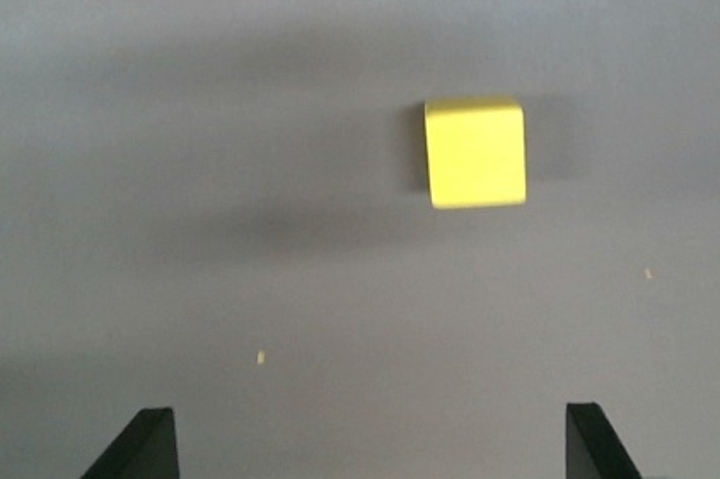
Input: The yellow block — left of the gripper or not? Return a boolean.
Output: false
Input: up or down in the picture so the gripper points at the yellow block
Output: In the wrist camera frame, the gripper points at the yellow block by going up.
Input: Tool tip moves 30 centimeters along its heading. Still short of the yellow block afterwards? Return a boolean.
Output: false
